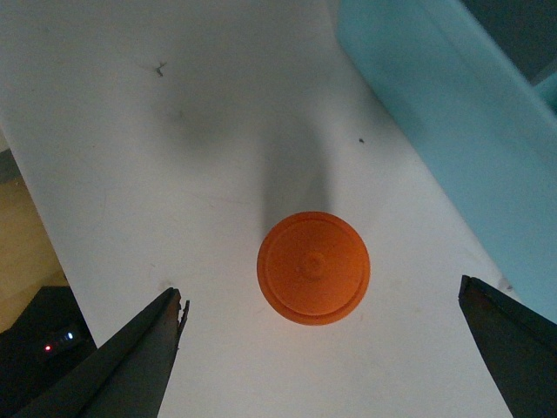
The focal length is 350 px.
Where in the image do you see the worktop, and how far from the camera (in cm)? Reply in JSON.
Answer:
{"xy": [218, 131], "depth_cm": 23.1}

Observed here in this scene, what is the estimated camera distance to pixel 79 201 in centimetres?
22.2

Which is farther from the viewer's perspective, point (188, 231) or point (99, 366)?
point (188, 231)

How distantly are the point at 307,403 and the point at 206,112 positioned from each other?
0.630 ft

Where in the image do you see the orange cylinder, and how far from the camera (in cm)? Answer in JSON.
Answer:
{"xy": [313, 267], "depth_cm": 13.2}

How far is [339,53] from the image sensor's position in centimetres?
24.4

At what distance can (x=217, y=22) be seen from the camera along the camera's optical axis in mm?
253

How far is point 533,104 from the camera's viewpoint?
0.122m

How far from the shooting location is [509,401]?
0.278 ft

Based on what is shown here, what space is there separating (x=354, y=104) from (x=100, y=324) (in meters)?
0.213

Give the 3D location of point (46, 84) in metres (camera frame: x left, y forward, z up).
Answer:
(0.163, 0.241, 0.091)

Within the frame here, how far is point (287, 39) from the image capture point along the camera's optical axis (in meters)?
0.248

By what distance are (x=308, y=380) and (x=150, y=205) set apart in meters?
0.143

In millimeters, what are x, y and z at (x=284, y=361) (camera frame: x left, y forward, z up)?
(-3, 201, -86)

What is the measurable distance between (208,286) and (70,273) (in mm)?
86

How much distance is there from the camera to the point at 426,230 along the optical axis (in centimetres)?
21.9

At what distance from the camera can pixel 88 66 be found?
0.801 feet

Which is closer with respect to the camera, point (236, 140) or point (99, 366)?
point (99, 366)

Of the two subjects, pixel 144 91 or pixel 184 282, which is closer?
pixel 184 282
